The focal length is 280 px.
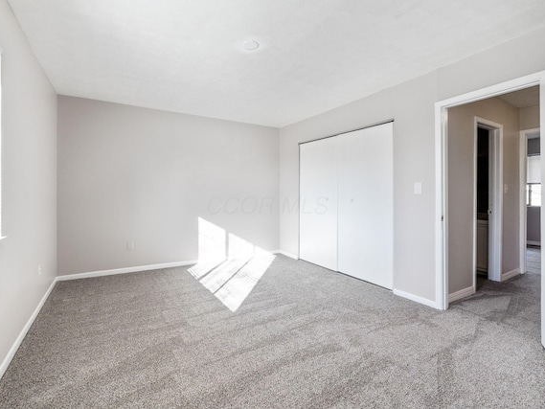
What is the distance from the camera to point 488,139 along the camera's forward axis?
4253 millimetres

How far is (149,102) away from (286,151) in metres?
2.48

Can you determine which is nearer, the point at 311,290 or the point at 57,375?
the point at 57,375

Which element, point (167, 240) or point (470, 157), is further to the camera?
point (167, 240)

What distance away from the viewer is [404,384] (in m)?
1.77

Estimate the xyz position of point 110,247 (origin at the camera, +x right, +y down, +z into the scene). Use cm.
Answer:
(-234, 62, 408)

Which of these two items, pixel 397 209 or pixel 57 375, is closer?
pixel 57 375

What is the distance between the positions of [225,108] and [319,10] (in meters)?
2.52

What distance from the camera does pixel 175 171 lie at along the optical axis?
4510 millimetres

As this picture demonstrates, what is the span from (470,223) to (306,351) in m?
2.65

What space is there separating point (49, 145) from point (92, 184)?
0.77 metres

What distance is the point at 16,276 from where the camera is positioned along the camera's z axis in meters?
2.12

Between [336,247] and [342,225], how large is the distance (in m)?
0.37

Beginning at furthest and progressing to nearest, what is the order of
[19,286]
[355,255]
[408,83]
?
[355,255] > [408,83] > [19,286]

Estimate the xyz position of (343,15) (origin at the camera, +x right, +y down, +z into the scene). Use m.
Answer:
(0.51, -1.37, 2.08)

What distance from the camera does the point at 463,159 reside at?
10.9ft

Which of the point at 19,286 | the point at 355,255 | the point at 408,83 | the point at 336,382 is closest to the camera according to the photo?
the point at 336,382

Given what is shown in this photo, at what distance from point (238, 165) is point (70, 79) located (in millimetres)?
2638

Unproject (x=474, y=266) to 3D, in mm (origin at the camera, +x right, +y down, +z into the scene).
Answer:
(2430, 750, 3477)

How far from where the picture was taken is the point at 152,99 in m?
3.87

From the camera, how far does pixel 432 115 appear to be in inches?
118

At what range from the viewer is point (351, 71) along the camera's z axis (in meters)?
3.00

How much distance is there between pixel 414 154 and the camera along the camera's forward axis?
3.18 metres
